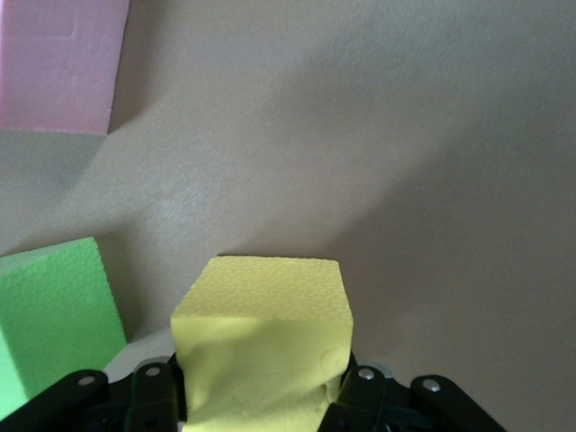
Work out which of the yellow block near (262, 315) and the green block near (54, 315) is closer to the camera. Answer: The yellow block.
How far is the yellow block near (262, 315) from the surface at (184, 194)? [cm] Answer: 8.0 centimeters.
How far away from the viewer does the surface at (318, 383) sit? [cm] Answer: 11.6 centimeters.
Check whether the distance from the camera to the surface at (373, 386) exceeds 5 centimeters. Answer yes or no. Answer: Yes.
